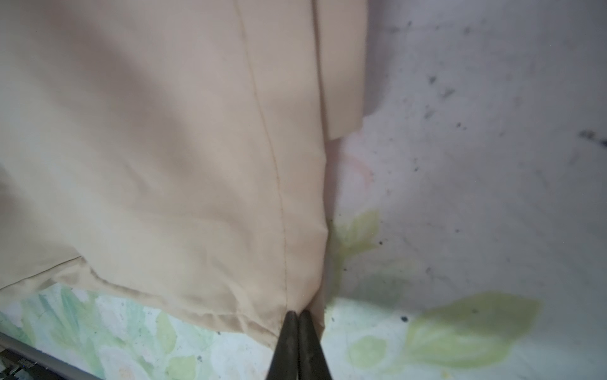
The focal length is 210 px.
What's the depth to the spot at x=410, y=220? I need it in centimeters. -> 8.4 centimeters.
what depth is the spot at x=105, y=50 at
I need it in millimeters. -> 73 millimeters.
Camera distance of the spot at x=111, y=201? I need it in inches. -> 3.6 inches.
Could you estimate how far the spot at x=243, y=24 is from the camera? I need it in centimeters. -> 6.5 centimeters.
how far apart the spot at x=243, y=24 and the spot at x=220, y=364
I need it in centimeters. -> 19.3 centimeters.
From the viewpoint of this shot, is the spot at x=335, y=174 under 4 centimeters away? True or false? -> False.
